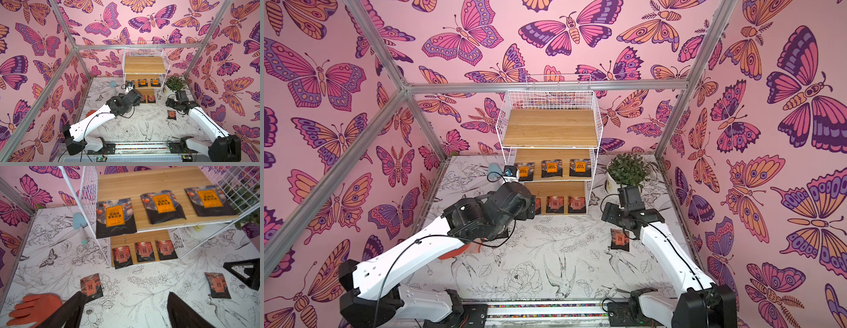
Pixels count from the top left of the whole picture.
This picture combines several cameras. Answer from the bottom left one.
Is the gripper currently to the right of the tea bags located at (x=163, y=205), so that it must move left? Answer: No.
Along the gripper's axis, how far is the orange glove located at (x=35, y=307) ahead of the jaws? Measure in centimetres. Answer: 13.3 centimetres.
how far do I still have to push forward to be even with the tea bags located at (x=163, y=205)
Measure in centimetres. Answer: 15.2 centimetres.
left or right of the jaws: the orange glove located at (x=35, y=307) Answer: Left.
